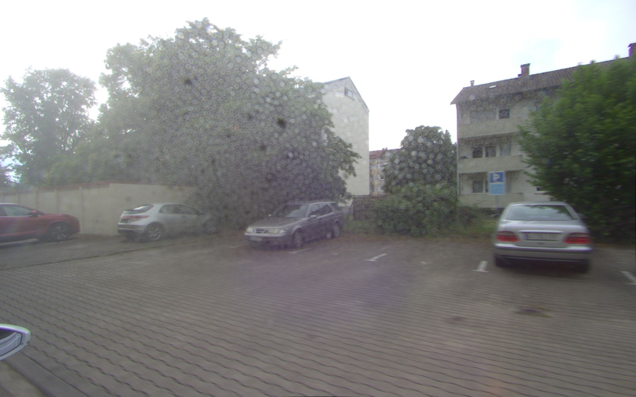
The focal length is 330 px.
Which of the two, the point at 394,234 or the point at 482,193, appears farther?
the point at 482,193

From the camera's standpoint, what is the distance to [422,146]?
168 feet

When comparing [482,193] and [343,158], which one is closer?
[343,158]

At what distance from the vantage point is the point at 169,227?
12989mm

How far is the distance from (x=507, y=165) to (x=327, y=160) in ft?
56.4

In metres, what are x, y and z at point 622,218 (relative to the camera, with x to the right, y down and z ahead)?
(8.64, 0.39, 9.24)

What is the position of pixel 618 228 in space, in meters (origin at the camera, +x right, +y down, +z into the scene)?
(8.49, 0.66, 9.19)

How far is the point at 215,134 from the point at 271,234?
6.65 meters

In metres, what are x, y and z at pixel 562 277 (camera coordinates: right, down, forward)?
(4.73, 1.35, 6.31)

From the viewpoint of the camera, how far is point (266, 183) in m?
15.7

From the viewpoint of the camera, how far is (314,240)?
478 inches

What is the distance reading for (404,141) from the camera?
174 ft

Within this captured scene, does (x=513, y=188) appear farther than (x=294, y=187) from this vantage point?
Yes

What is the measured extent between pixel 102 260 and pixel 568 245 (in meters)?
10.8

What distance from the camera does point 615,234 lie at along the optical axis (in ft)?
30.8

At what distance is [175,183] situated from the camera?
16846 millimetres

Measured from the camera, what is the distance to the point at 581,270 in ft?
21.0

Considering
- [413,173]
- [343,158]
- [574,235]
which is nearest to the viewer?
[574,235]

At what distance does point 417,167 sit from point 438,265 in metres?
45.7

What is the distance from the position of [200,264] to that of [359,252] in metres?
4.35

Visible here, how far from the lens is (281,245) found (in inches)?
418

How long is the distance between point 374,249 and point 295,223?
102 inches

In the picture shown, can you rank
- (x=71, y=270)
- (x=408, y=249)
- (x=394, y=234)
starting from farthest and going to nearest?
(x=394, y=234)
(x=408, y=249)
(x=71, y=270)
